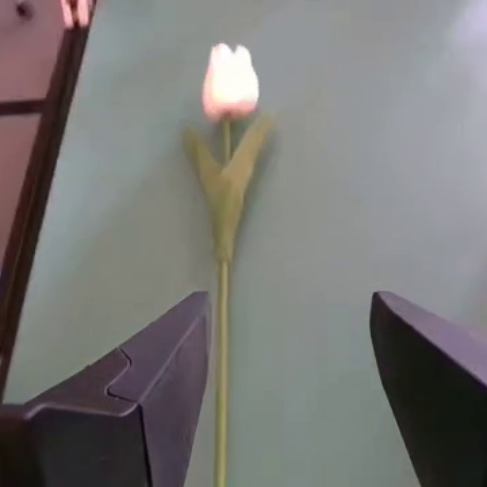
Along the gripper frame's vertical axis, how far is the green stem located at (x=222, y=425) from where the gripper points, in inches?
3.6 in down

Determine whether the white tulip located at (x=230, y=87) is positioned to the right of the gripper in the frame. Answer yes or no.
no

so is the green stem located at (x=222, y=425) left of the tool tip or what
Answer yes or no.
yes

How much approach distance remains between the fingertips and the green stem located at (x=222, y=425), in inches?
2.4 in

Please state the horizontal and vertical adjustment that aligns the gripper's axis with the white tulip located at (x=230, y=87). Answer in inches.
1.1 in to the left, 1.9 in up

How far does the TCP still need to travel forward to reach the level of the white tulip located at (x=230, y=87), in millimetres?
168 mm

